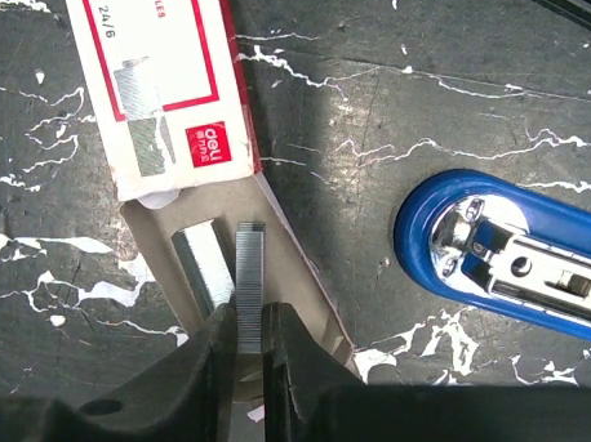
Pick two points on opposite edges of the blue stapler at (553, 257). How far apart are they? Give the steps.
True span ≈ 3.5 cm
Edge pixels: (534, 322), (569, 206)
Span in the image = √((569 - 534)² + (322 - 206)²) = 121 px
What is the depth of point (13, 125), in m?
0.143
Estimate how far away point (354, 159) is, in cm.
14.5
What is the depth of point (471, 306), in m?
0.156
